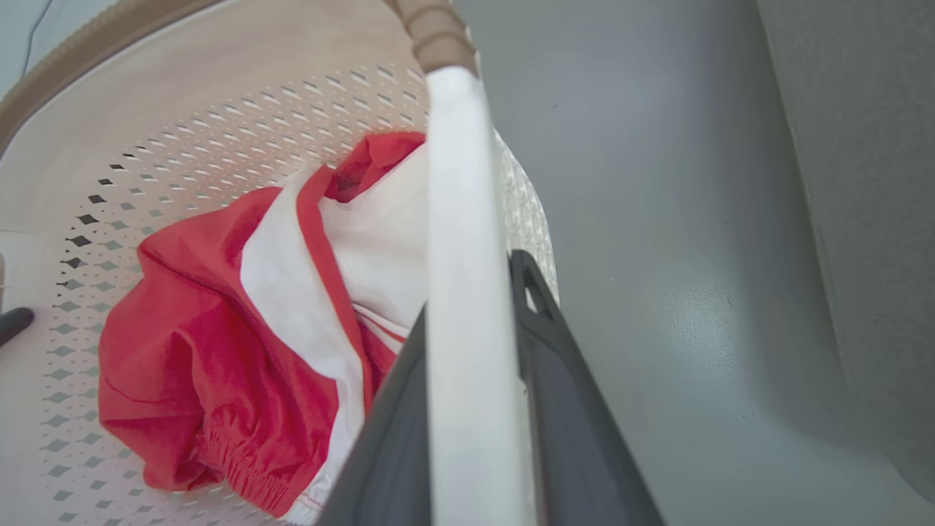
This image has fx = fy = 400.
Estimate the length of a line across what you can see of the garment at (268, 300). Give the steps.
Actual size ≈ 18.7 cm
Opposite edges: (174, 489), (333, 171)
Apparent size = √((333 - 174)² + (489 - 171)²) = 356 px
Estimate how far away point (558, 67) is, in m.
0.240
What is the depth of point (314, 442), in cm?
17.7
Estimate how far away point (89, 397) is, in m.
0.213
